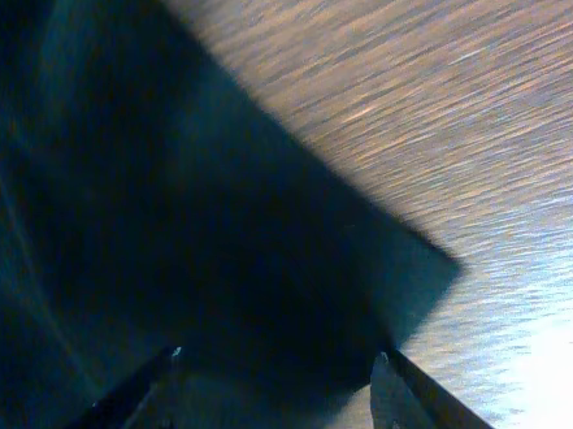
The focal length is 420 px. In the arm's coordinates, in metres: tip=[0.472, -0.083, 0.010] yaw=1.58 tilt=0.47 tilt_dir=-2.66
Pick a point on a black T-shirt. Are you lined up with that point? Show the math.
Black T-shirt: at (109, 221)
Where the gripper would land: (294, 342)
Offset right in the picture ≈ -0.058 m
Offset up in the picture ≈ 0.032 m
Picture right, in the arm's axes = (cos(yaw), sin(yaw)) = (cos(1.58), sin(1.58)) = (-0.009, 1.000)
Picture up, in the arm's axes = (-sin(yaw), cos(yaw)) = (-1.000, -0.009)
Move = offset right · picture right + offset up · picture up = -0.058 · (-0.009, 1.000) + 0.032 · (-1.000, -0.009) = (-0.031, -0.058) m
Goal = tip + move = (0.472, -0.083) + (-0.031, -0.058) = (0.441, -0.141) m
Length of the move = √((-0.031)² + (-0.058)²) = 0.066 m
Lined up (within 0.02 m)? 0.066 ≥ 0.02, so no
